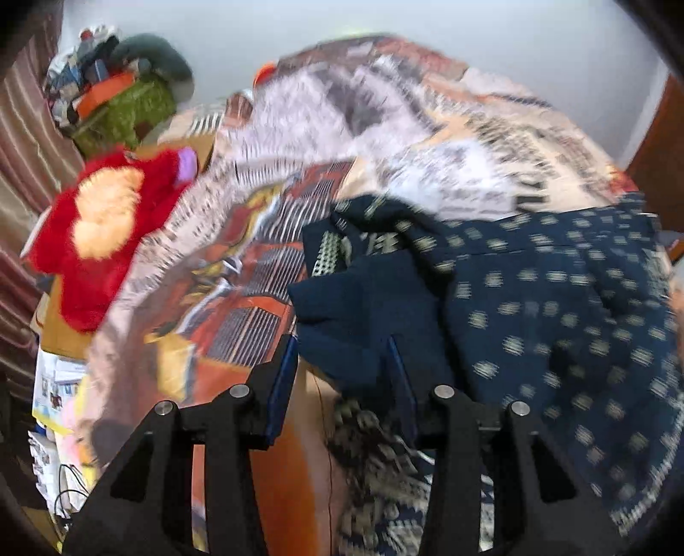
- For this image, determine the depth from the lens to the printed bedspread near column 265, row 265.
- Approx. 7.8 inches.
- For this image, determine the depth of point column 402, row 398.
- Approx. 3.2 inches.
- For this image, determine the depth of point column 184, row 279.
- Approx. 6.9 inches.
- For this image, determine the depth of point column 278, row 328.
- Approx. 7.1 inches.
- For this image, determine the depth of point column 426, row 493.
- Approx. 5.2 inches.
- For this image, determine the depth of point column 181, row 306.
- Approx. 6.3 inches.
